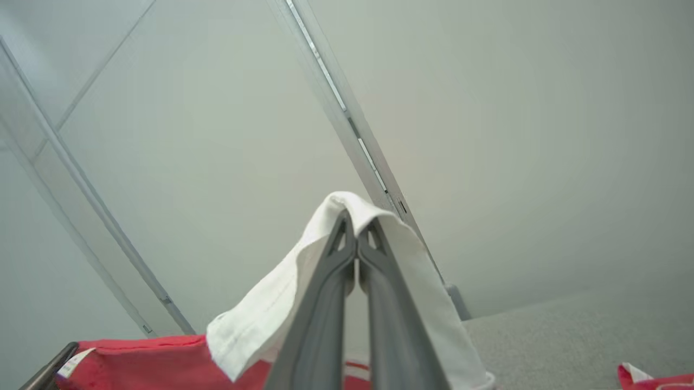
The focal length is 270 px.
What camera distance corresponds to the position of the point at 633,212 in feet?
1.655

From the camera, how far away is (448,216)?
2.019 ft

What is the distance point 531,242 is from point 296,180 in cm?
56.4

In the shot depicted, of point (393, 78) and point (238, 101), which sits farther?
point (238, 101)

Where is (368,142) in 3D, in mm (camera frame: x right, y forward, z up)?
(51, 617, 121)

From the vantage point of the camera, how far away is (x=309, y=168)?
2.193ft

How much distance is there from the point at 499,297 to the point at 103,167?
4.067 feet

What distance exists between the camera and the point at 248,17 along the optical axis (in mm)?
594

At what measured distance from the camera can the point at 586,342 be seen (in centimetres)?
29.7

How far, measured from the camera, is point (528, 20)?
18.31 inches

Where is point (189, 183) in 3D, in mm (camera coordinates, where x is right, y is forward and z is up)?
(-466, 782, 31)

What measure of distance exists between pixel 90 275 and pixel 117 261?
87mm

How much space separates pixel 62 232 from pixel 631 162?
60.62 inches

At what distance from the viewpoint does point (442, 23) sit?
50.6 cm

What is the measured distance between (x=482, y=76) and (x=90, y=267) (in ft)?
4.225

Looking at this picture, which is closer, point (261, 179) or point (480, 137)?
point (480, 137)

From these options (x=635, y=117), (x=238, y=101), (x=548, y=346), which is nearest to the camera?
(x=548, y=346)

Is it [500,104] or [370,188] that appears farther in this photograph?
[370,188]

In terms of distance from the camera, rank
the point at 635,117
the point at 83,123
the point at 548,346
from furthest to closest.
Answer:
the point at 83,123
the point at 635,117
the point at 548,346

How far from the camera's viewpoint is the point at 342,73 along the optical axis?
0.585 m

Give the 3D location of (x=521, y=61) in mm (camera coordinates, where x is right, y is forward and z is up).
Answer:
(326, 488, 250)

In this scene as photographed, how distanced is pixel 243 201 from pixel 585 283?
0.858 meters

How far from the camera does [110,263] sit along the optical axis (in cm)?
93.8
